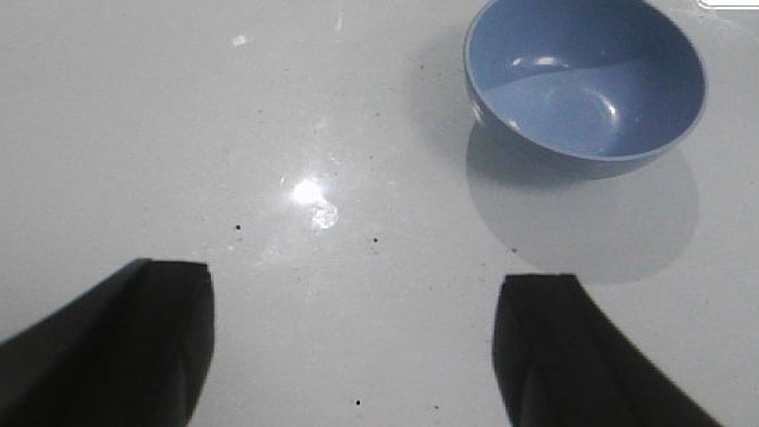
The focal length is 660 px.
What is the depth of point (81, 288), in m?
0.35
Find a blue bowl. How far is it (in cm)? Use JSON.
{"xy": [586, 82], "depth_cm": 42.7}
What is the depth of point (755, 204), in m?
0.39
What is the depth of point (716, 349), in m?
0.34
